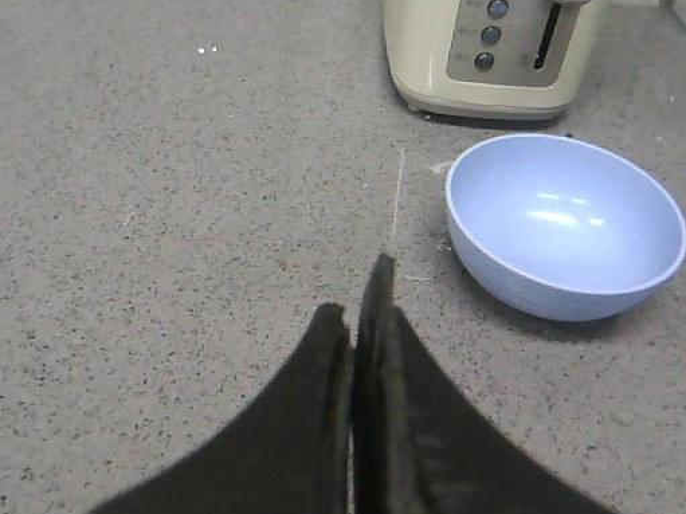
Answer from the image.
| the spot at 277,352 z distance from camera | 36 cm |
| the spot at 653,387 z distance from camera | 36 cm |
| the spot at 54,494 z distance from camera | 30 cm |
